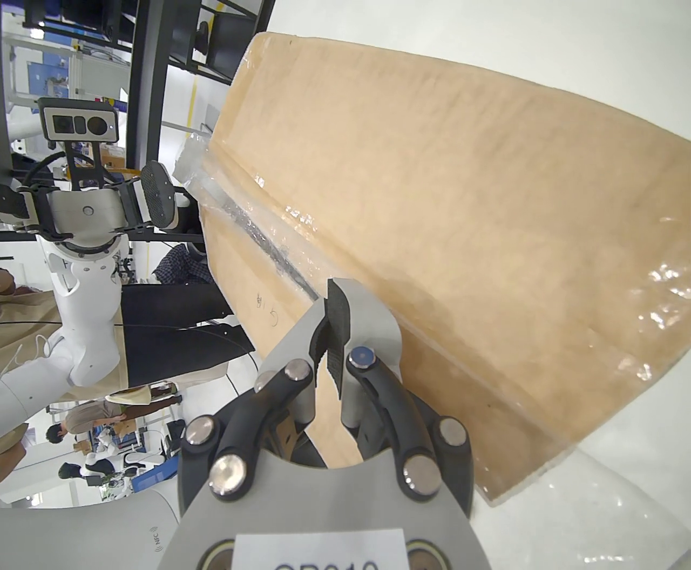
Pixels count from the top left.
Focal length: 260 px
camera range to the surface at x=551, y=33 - 18.1 centimeters
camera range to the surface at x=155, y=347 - 73.8 centimeters
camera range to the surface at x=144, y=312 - 72.6 centimeters
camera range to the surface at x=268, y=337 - 21.3 centimeters
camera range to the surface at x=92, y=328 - 39.4 centimeters
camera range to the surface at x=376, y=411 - 7.3 centimeters
